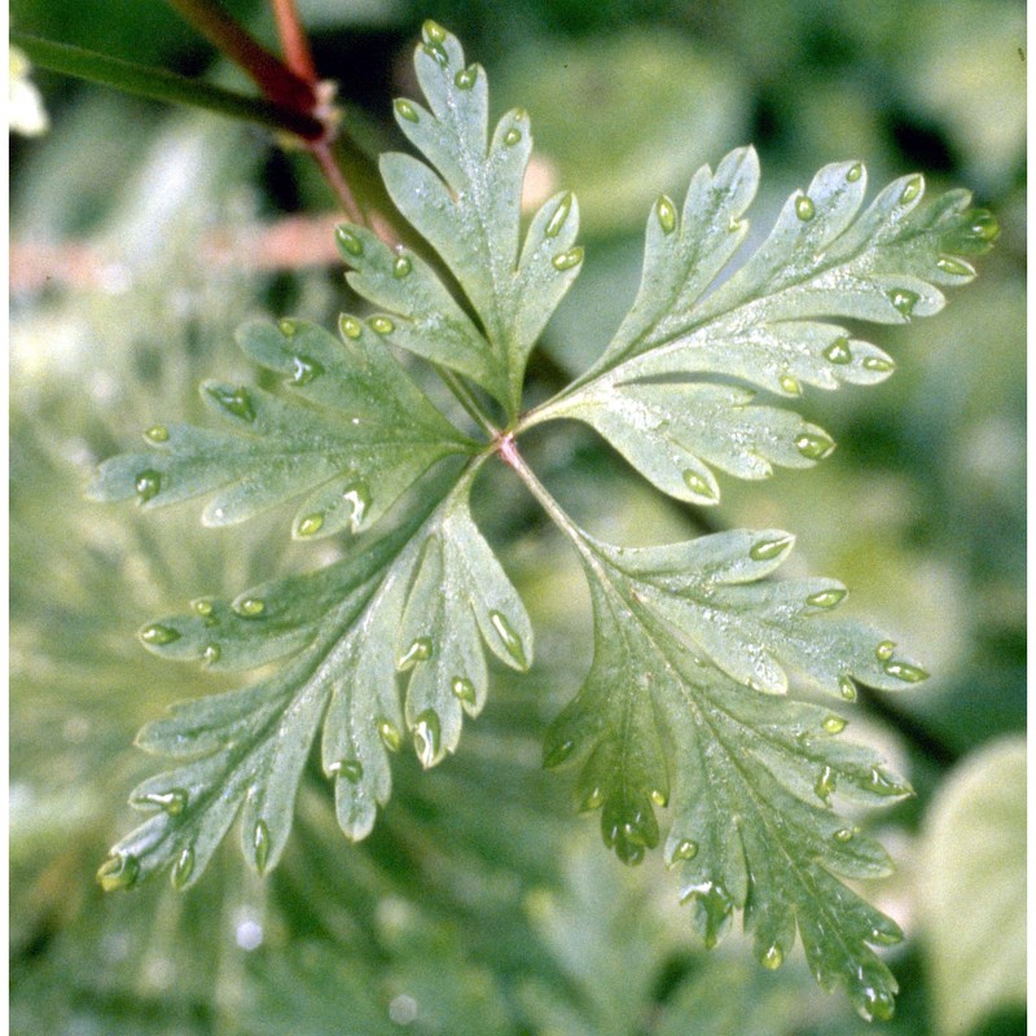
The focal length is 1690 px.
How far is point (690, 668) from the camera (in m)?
0.115
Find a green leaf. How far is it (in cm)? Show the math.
Location: (736, 743)
Edges: (650, 549), (868, 1015)
Apparent span = √((868 - 650)² + (1015 - 549)²) = 514 px
Actual span ≈ 3.4 cm
Distance from the camera = focal length · actual span / apparent span = 1690 · 3.4 / 514 = 11.2 cm
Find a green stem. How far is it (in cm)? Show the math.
Location: (161, 86)
Edges: (11, 39), (321, 130)
Apparent span = √((321 - 11)² + (130 - 39)²) = 323 px
Actual span ≈ 2.2 cm
Distance from the camera = focal length · actual span / apparent span = 1690 · 2.2 / 323 = 11.5 cm
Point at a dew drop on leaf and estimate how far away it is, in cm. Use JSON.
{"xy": [711, 908], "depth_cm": 11.0}
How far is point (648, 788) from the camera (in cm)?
11.3
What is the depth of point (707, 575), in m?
0.114
